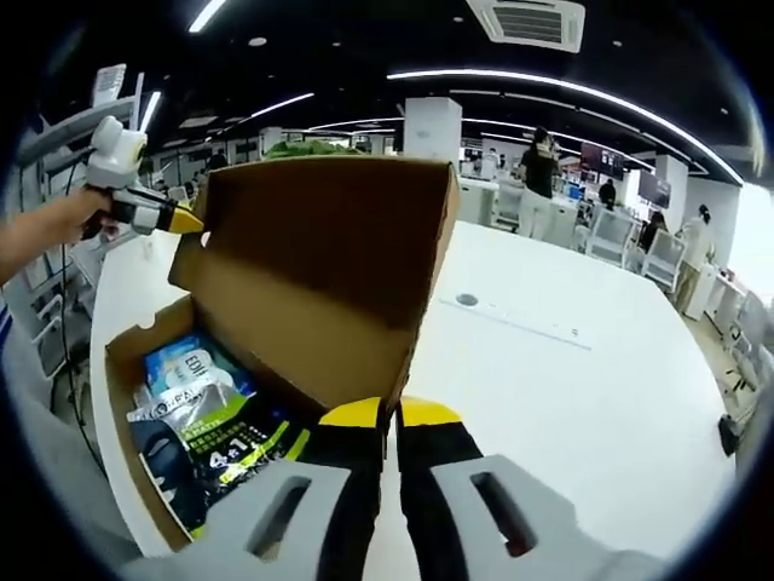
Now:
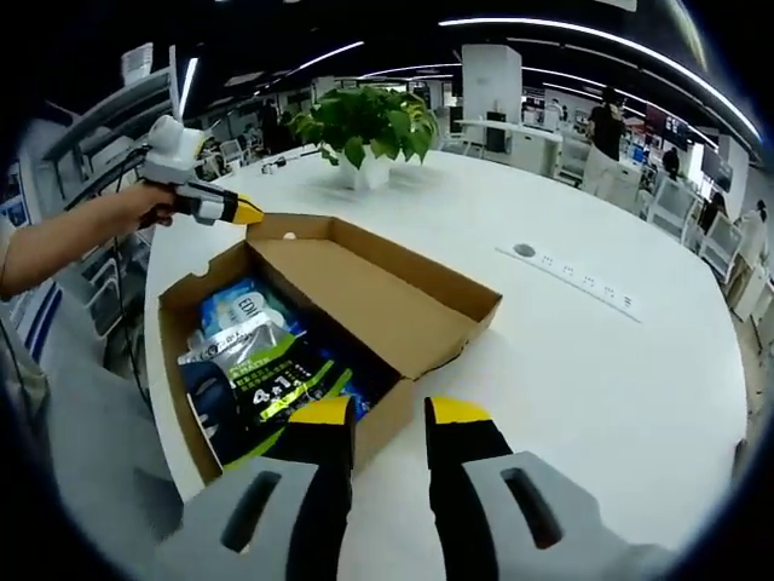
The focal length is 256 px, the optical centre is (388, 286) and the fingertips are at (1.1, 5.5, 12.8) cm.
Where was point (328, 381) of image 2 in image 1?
[286, 443]
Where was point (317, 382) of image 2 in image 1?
[274, 444]
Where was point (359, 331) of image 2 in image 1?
[309, 385]
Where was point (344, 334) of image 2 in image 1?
[294, 395]
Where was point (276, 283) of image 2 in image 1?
[221, 341]
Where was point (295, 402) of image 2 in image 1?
[254, 465]
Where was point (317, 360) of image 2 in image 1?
[271, 421]
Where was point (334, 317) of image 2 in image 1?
[282, 376]
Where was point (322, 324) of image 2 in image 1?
[270, 386]
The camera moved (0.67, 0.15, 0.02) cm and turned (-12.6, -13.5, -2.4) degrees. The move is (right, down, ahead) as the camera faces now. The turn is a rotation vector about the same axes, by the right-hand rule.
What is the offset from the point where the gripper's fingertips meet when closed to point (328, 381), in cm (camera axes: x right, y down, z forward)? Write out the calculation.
Match in image 1: (286, 443)
Lens distortion: too large to triangulate
Estimated depth: about 17.5 cm
Right of the camera: about -4.4 cm
Down from the camera: about 7.0 cm
Offset = (right, down, depth) - fingertips = (-4.4, 7.0, 17.5) - (1.1, 5.5, 12.8) = (-5.5, 1.5, 4.7) cm
If I closed now, would that point be between the fingertips? no
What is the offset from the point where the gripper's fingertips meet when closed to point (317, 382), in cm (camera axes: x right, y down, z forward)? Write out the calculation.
Match in image 1: (274, 444)
Lens distortion: too large to triangulate
Estimated depth: about 17.7 cm
Right of the camera: about -5.4 cm
Down from the camera: about 7.2 cm
Offset = (right, down, depth) - fingertips = (-5.4, 7.2, 17.7) - (1.1, 5.5, 12.8) = (-6.5, 1.7, 4.9) cm
If I closed now, would that point be between the fingertips? no
